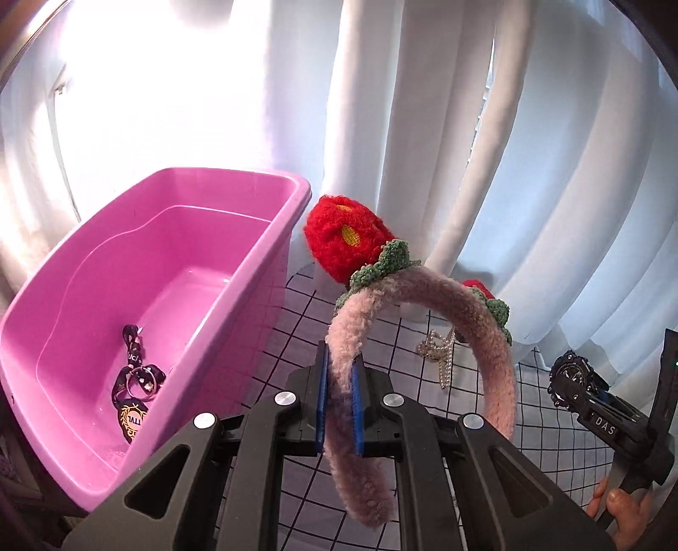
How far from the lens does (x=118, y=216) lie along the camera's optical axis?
237mm

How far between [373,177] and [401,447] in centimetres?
29.2

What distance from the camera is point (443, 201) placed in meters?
0.295

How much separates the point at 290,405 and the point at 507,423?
12.7 centimetres

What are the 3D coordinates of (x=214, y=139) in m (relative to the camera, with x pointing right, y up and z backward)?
(-0.204, 0.233, -0.347)

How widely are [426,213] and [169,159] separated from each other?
41.2 cm

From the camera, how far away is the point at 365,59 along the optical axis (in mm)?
185

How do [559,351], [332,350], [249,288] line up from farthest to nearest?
[559,351], [249,288], [332,350]

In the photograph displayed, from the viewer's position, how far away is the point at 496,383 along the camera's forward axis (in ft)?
0.441

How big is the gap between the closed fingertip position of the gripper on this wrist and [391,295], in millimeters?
39

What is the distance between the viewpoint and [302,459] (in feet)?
0.779

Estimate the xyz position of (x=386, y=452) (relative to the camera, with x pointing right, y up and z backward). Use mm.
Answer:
(14, -52, -67)

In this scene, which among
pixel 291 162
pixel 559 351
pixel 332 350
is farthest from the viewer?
pixel 559 351

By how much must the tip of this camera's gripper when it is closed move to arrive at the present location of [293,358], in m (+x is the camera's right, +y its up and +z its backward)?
(-0.058, -0.064, -0.196)

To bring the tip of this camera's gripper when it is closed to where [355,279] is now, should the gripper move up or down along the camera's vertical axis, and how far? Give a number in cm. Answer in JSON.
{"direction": "up", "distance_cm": 3.6}

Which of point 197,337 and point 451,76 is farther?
point 451,76

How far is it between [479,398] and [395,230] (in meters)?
0.271

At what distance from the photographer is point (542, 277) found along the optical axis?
0.810 feet

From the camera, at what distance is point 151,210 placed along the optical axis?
29.1cm

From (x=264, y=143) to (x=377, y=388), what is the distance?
29.2 centimetres

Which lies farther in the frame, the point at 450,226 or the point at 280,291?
the point at 280,291

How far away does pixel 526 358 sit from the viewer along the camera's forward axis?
36.4 centimetres

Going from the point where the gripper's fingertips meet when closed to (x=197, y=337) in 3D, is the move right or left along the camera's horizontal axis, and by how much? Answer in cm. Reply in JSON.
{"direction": "left", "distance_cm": 7.7}

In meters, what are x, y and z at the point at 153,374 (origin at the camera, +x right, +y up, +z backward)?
(-0.233, -0.116, -0.253)

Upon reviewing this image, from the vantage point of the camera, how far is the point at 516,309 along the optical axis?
0.289m

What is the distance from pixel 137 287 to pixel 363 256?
1.137 ft

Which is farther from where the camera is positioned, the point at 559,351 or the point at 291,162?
the point at 559,351
